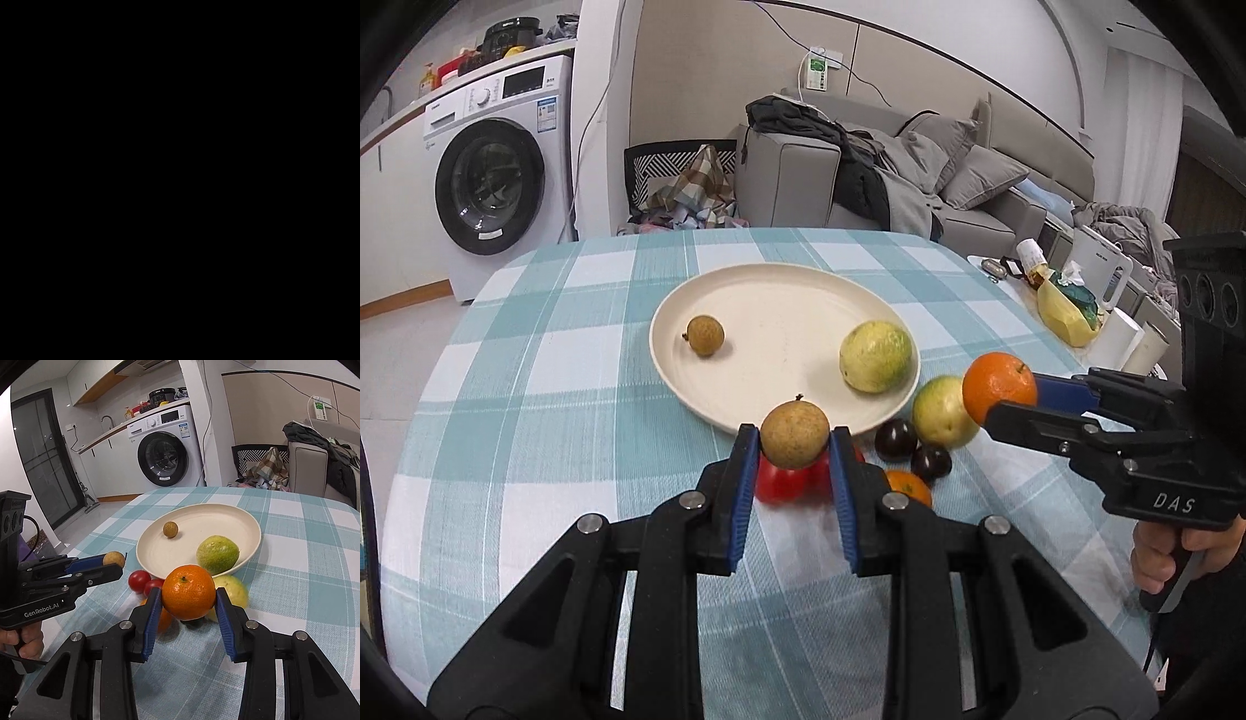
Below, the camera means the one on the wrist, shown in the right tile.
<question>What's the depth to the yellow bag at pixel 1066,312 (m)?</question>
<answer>0.506</answer>
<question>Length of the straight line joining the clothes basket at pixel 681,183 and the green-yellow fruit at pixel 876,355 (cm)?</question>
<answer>139.1</answer>
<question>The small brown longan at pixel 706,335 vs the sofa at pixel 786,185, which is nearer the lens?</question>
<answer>small brown longan</answer>
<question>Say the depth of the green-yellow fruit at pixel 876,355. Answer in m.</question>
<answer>0.206</answer>
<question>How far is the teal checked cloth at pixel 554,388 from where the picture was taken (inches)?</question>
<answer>7.8</answer>
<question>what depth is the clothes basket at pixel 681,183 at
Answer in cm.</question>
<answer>128.3</answer>
